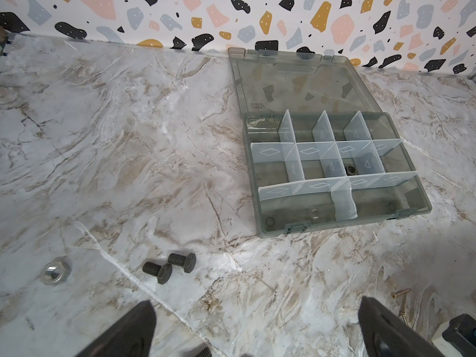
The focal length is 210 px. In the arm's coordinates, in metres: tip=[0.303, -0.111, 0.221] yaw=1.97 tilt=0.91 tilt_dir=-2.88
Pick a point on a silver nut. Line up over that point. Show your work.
Silver nut: at (55, 274)
Spot straight below the gripper: (228, 303)
Gap right in the picture ≈ -0.218 m
Gap up in the picture ≈ 0.034 m
Picture right, in the arm's axes = (cos(yaw), sin(yaw)) = (cos(1.97), sin(1.97)) = (-0.389, 0.921)
Picture up, in the arm's axes = (-sin(yaw), cos(yaw)) = (-0.921, -0.389)
Move = gap right × picture right + gap up × picture up = -0.218 × (-0.389, 0.921) + 0.034 × (-0.921, -0.389) = (0.053, -0.214) m
Target = tip + move = (0.303, -0.111) + (0.053, -0.214) = (0.356, -0.325) m
Length of the move = √(0.053² + (-0.214)²) = 0.220 m
Lined up to begin with (within 0.02 m)? 0.220 ≥ 0.02, so no
